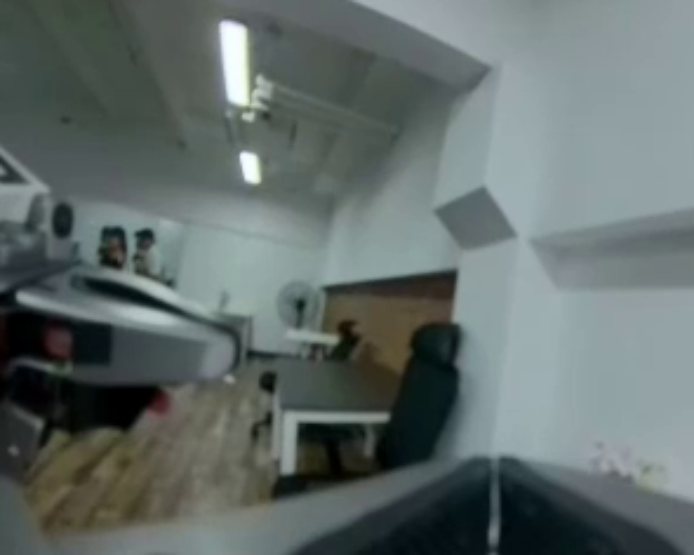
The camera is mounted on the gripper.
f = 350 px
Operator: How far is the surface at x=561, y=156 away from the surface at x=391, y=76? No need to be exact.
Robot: 2.41 m
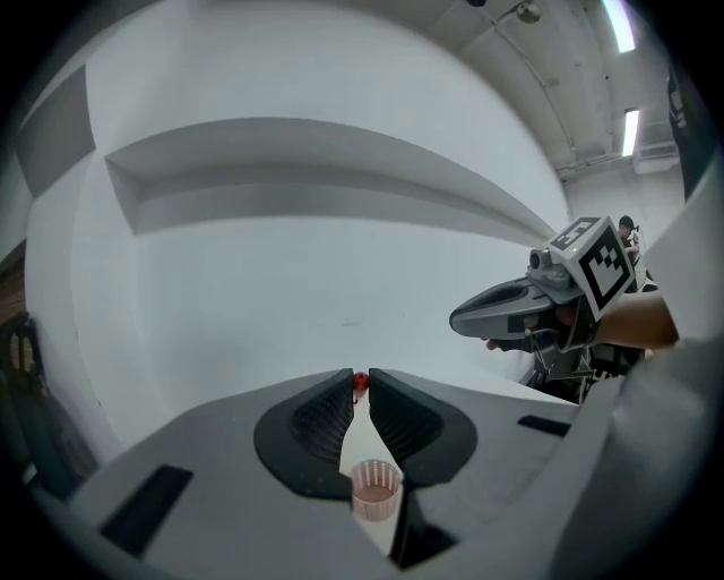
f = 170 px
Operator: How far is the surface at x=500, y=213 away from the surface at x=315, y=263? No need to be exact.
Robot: 1.04 m
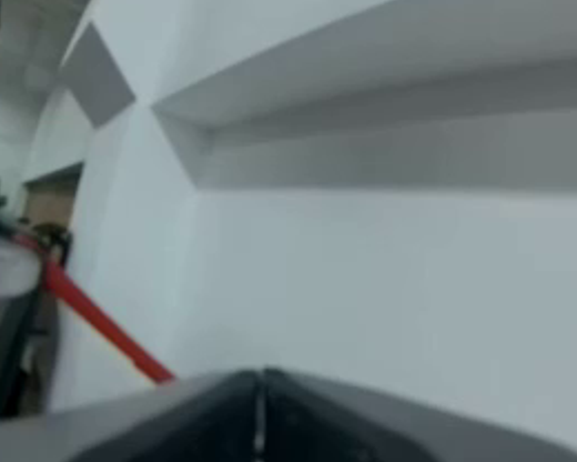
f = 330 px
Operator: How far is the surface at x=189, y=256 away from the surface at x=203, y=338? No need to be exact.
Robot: 0.19 m
